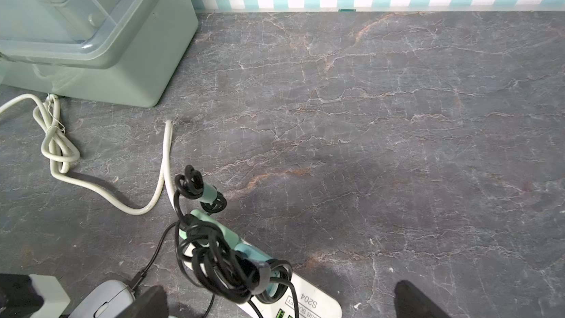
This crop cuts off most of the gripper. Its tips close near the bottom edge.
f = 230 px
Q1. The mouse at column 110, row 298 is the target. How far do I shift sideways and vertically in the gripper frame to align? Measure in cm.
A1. left 19.3cm / down 14.6cm

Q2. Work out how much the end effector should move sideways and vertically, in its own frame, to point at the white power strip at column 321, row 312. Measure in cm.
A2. right 3.7cm / down 10.2cm

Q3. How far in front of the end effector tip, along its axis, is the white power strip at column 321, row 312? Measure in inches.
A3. 2.6in

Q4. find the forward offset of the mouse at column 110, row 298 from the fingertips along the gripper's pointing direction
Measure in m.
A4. 0.110m

